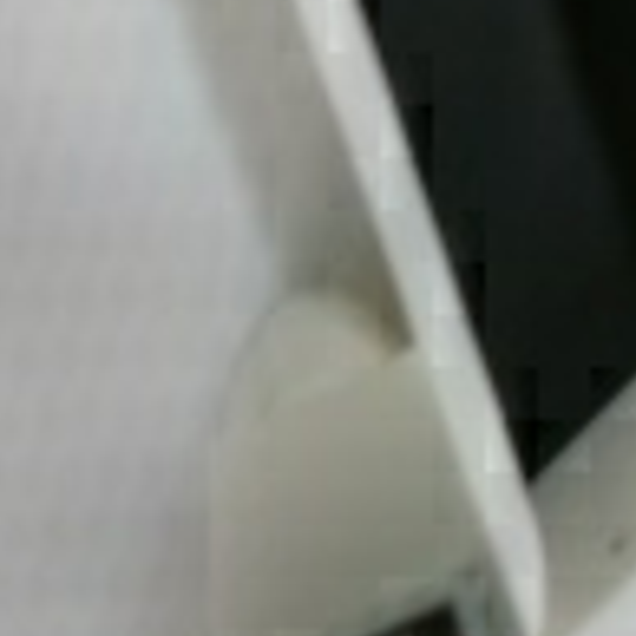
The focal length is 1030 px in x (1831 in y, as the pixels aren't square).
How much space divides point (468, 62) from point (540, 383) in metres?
0.035

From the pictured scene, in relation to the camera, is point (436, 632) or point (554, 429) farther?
point (554, 429)

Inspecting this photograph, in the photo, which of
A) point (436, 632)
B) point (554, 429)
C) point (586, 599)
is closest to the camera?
point (436, 632)

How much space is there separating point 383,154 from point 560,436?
4.7 centimetres

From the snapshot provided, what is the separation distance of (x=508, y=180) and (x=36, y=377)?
80mm

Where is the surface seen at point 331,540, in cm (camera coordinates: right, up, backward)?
(0.2, -1.5, -12.2)

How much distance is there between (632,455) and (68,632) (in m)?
0.096

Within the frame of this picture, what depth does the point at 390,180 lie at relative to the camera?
0.160 m

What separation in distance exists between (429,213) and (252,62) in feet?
0.108

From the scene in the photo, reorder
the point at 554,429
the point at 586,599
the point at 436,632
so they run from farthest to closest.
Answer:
the point at 554,429, the point at 586,599, the point at 436,632

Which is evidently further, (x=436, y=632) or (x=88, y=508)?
(x=88, y=508)

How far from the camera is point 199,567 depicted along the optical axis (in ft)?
0.579

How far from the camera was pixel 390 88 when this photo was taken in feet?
0.555

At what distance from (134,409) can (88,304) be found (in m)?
0.012

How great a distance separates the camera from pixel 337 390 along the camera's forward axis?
0.492ft

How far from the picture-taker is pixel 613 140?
0.174 meters

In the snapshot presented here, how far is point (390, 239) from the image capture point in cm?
16.1

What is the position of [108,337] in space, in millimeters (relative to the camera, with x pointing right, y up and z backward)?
(-34, -2, -169)

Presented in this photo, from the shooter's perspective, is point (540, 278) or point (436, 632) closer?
point (436, 632)

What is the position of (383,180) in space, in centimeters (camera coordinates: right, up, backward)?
(1.0, 1.2, -16.0)

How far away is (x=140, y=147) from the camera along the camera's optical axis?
0.164 metres

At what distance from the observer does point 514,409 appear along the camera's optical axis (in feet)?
0.593

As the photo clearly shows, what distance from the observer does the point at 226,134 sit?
0.543ft
